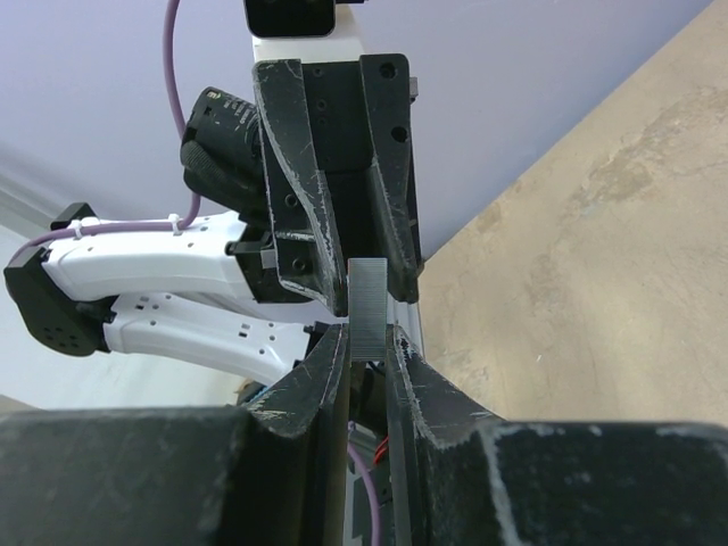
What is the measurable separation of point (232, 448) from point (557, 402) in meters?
0.393

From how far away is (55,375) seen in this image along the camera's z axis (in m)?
0.674

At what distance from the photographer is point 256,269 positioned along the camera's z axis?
1.109 ft

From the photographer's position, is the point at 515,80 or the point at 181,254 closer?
the point at 181,254

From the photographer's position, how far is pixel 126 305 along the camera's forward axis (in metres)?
0.425

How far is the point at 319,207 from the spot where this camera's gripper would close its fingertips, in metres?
0.051

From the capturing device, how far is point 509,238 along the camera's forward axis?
0.561m

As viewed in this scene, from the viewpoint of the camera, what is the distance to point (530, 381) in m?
0.414

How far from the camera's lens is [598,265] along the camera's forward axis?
42.2cm

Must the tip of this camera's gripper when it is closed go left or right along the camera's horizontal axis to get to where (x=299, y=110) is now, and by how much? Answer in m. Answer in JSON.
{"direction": "left", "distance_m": 0.030}

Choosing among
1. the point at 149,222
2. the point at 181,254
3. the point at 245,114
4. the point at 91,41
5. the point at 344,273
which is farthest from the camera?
the point at 91,41

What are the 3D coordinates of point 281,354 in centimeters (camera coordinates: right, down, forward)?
(-9.1, 7.4, 44.7)

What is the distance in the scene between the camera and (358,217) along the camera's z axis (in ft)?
0.706

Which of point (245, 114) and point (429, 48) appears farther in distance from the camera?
point (429, 48)

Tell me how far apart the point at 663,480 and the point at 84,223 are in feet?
1.490

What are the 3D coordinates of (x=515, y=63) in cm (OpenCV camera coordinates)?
(18.0, -27.4, 56.1)

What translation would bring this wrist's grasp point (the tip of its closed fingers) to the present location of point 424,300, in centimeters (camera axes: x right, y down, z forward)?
(7.6, 1.2, 49.5)

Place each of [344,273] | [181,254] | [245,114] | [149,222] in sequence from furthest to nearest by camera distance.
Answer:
[149,222]
[181,254]
[245,114]
[344,273]

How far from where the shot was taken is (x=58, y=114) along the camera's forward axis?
1.974 ft

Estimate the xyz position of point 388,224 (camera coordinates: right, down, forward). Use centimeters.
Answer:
(0.6, -2.0, 16.6)

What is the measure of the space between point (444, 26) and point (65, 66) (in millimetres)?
480

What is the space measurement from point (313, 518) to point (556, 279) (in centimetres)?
44.0

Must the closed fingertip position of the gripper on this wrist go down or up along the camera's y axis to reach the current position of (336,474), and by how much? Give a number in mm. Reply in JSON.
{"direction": "down", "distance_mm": 20}

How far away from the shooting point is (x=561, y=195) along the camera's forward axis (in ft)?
1.714

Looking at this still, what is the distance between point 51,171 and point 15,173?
58mm

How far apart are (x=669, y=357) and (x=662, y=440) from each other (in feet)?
1.159

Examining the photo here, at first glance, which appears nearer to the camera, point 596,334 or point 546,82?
point 596,334
